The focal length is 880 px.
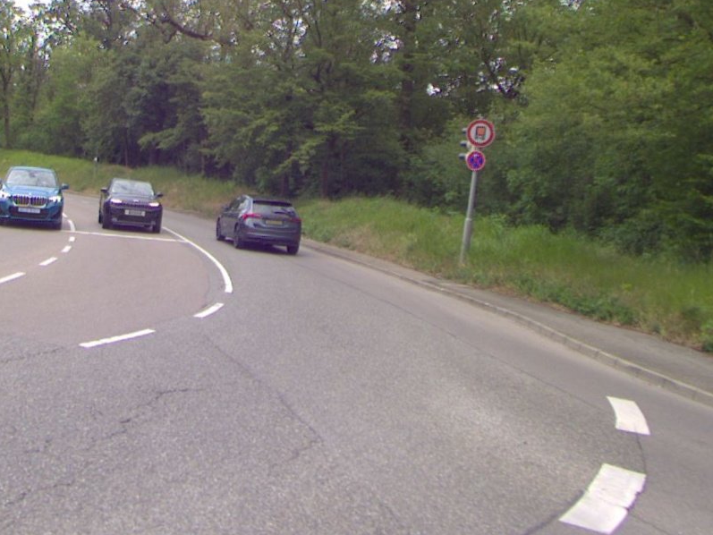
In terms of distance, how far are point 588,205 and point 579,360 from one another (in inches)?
623

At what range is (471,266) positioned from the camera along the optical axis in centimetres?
1996

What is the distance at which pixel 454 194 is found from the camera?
35.4 meters

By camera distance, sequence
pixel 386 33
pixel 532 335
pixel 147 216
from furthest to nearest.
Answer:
1. pixel 386 33
2. pixel 147 216
3. pixel 532 335

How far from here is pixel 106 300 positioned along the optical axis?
35.9 feet

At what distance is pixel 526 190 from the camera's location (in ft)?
103

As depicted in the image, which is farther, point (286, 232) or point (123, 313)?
point (286, 232)

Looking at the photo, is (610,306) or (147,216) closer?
(610,306)

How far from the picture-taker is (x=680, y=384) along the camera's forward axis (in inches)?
408

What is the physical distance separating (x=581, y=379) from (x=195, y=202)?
37060mm

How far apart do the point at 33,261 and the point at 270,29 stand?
26.7m

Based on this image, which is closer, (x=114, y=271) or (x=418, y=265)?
(x=114, y=271)

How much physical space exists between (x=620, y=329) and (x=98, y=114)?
56446 mm

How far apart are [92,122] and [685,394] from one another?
60.1 meters

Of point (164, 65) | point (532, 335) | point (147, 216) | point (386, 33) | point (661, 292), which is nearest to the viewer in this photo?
point (532, 335)

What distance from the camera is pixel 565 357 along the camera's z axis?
464 inches

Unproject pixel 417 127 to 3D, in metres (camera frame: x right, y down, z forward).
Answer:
(2.85, -6.78, 45.23)

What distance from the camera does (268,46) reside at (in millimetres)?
38330

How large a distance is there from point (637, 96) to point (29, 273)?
397 inches

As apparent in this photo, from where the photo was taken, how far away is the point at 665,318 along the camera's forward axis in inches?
578

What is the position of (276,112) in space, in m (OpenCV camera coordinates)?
(-3.44, -6.36, 37.55)

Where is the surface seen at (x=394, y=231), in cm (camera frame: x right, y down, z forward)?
(97, -101, 2578)

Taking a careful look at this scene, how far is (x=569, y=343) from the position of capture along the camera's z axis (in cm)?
1292
